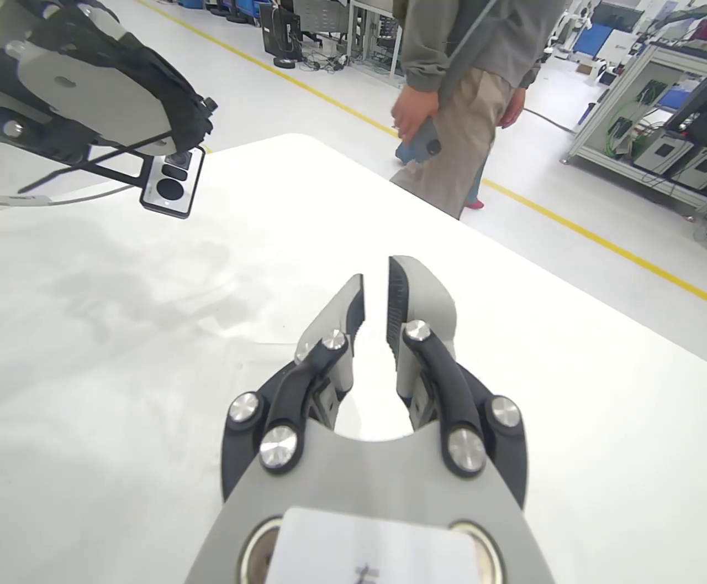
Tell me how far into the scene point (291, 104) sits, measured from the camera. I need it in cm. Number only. 232.3
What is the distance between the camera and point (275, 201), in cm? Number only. 42.7
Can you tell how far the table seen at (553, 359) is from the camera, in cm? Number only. 32.1
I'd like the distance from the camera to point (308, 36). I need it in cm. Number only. 350.3
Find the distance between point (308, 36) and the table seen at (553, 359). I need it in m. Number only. 4.862
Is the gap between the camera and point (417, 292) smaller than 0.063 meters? nope
